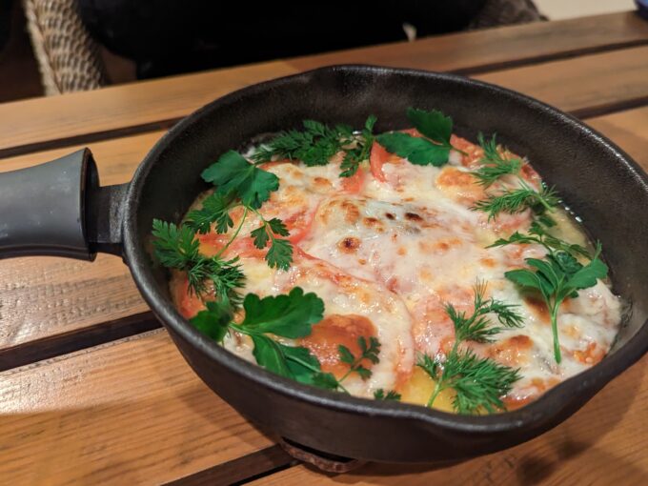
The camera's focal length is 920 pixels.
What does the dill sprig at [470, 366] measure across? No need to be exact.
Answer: approx. 44mm
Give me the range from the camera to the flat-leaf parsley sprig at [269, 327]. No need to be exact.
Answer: approx. 309mm
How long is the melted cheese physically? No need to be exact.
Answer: approx. 164mm
